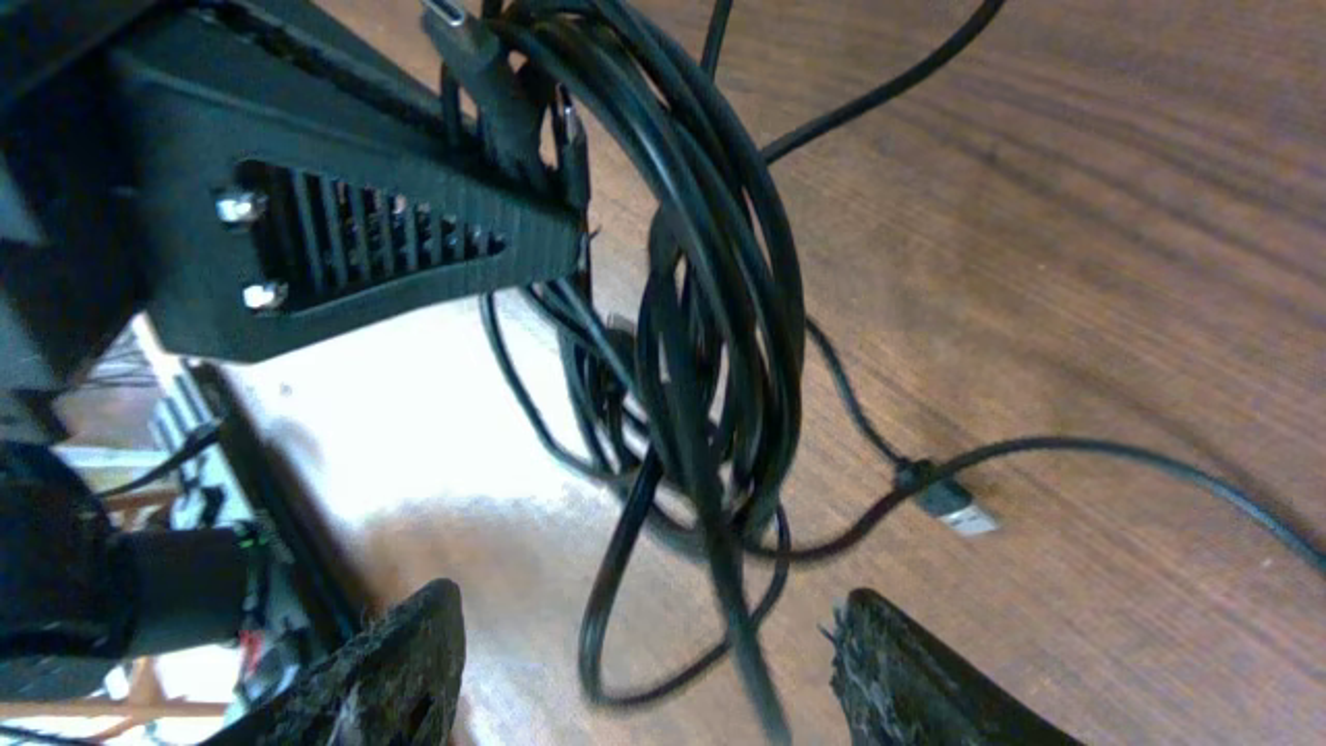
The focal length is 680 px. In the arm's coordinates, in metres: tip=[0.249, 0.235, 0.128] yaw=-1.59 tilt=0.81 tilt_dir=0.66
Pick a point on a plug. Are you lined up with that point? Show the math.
Plug: pixel (945, 498)
Going straight down, the gripper lands at: (906, 548)
Gap right in the picture ≈ 0.013 m
Gap up in the picture ≈ 0.015 m
Picture right, in the arm's axes = (cos(yaw), sin(yaw)) = (cos(-1.59), sin(-1.59)) = (-0.019, -1.000)
Picture up, in the arm's axes = (-sin(yaw), cos(yaw)) = (1.000, -0.019)
Move = gap right × picture right + gap up × picture up = 0.013 × (-0.019, -1.000) + 0.015 × (1.000, -0.019) = (0.015, -0.013) m
New position = tip + move = (0.249, 0.235) + (0.015, -0.013) = (0.264, 0.222) m
Distance to move = √(0.015² + (-0.013)²) = 0.01985 m
Lined up (within 0.02 m)? 0.01985 < 0.02, so yes
